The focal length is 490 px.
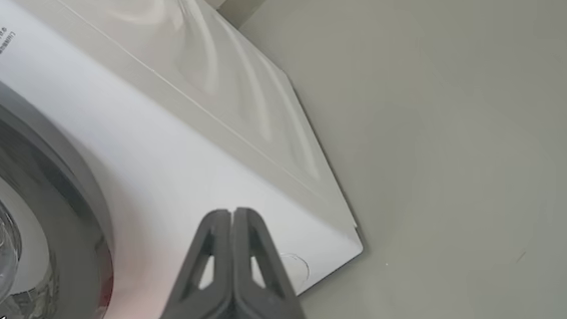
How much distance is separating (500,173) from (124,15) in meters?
0.392

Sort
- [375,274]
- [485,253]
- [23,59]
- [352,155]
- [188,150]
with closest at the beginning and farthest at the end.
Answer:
[23,59], [188,150], [485,253], [375,274], [352,155]

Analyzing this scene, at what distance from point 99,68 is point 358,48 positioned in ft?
1.601

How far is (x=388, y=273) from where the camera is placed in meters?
0.536

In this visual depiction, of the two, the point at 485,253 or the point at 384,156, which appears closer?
the point at 485,253

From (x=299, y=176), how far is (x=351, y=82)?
9.95 inches

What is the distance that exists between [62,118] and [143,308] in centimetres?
26.4

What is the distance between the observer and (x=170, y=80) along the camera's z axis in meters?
0.428

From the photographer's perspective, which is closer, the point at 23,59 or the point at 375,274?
the point at 23,59

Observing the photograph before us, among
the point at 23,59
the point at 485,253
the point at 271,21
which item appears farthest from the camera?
the point at 271,21

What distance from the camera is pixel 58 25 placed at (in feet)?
1.099

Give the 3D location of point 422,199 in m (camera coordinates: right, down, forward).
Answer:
(0.147, 0.042, 0.552)

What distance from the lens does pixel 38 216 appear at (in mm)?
385

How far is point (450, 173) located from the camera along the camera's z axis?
0.545 meters

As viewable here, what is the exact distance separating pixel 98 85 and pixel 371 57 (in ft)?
1.538

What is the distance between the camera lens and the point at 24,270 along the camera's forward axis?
17.44 inches

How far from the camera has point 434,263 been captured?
0.505 m

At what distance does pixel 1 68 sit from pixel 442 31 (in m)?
0.530

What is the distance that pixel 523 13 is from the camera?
1.910 feet

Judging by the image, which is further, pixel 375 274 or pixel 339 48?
pixel 339 48

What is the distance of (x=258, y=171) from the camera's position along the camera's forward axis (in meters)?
0.453

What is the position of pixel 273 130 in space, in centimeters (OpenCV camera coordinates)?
(-1.1, -3.2, 55.7)

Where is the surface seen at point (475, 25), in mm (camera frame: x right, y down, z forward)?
(231, -162, 622)
